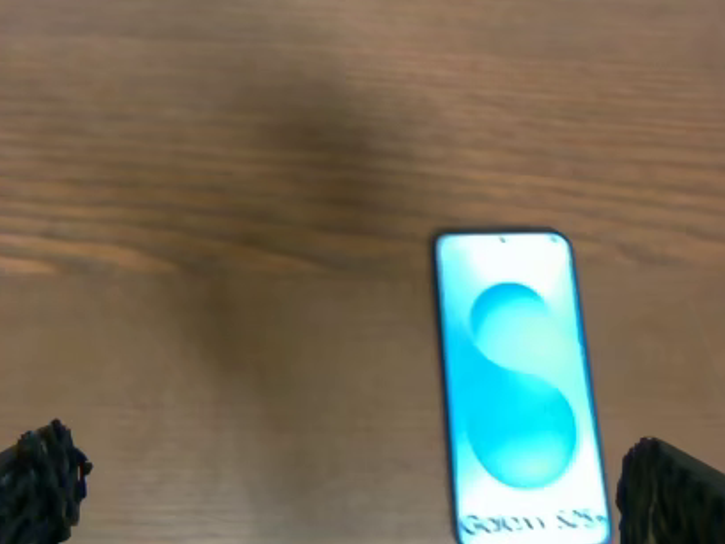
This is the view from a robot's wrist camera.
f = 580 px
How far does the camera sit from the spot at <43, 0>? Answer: 330 mm
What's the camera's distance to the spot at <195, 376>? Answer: 280 mm
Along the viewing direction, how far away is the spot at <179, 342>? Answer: 283 mm
